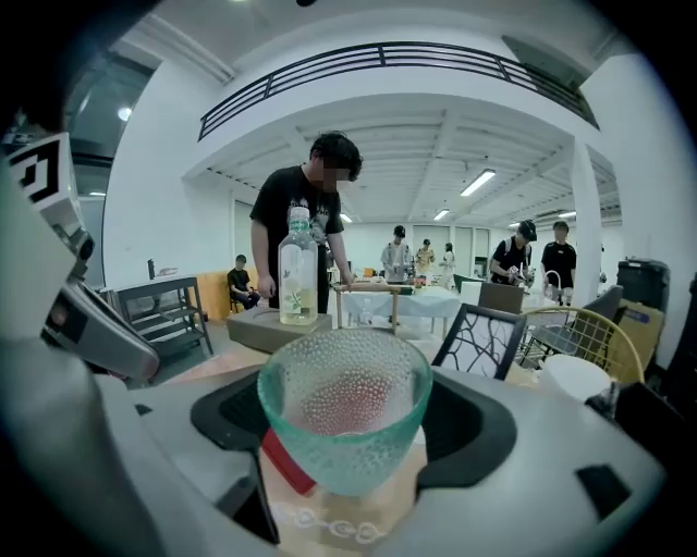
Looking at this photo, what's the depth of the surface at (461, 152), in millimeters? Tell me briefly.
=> The camera is separated from the surface at (461, 152) by 1897 mm.
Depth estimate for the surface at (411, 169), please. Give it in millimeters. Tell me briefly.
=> The surface at (411, 169) is at a depth of 2616 mm.
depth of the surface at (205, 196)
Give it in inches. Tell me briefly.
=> In this image, the depth of the surface at (205, 196) is roughly 85.3 in.
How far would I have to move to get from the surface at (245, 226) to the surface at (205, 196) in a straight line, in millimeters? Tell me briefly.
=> The distance separating the surface at (245, 226) and the surface at (205, 196) is roughly 1089 mm.
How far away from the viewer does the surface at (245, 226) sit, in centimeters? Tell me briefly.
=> The camera is separated from the surface at (245, 226) by 317.7 cm.
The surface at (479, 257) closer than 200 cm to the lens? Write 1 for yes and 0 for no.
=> 0
